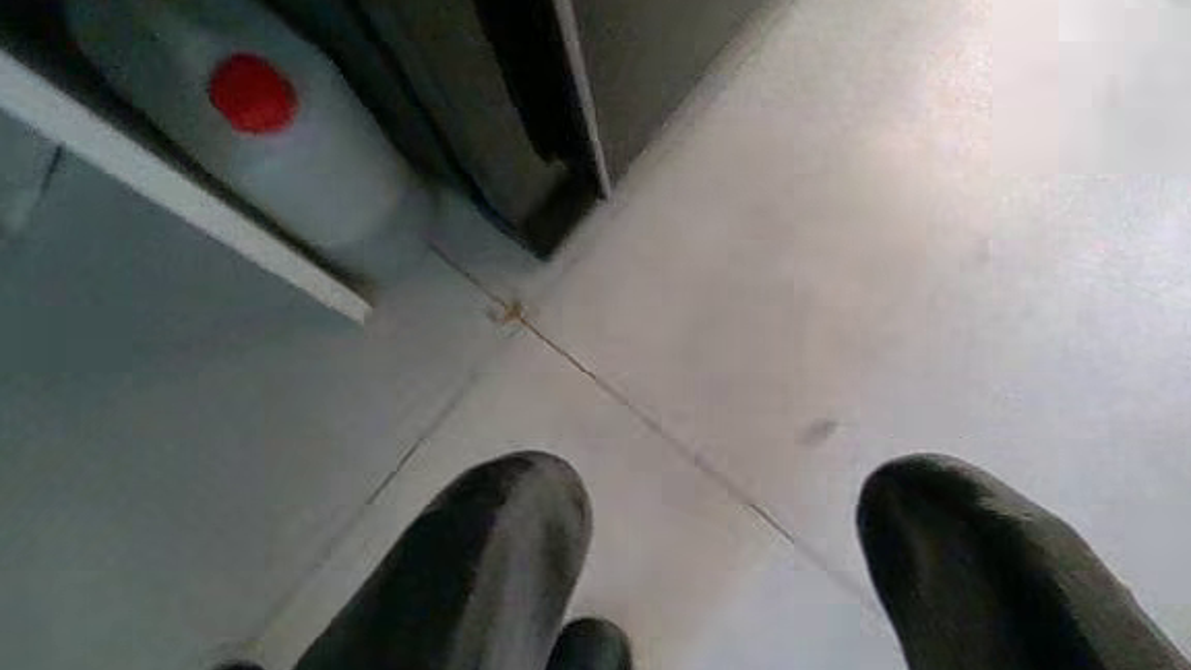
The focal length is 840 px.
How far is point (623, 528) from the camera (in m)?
0.671
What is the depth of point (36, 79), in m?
0.341
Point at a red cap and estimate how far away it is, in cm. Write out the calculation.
Pixel: (255, 96)
Endpoints: (229, 121), (279, 71)
Apparent span = √((279 − 229)² + (121 − 71)²) = 71 px
Real span ≈ 4.1 cm
Depth = focal length × real span ÷ apparent span = 840 × 4.1 ÷ 71 = 48.5 cm
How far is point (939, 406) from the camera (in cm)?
67.7
